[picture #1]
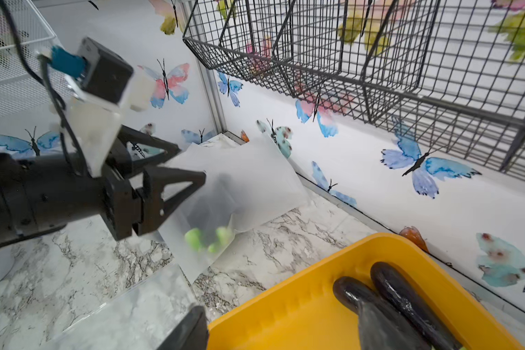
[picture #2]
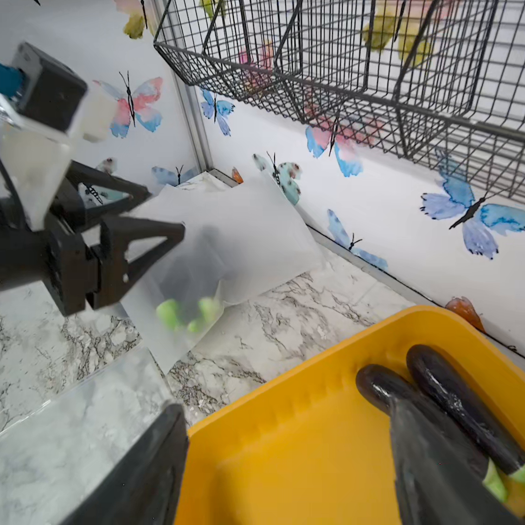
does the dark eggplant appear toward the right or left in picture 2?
Right

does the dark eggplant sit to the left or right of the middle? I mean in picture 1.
Right

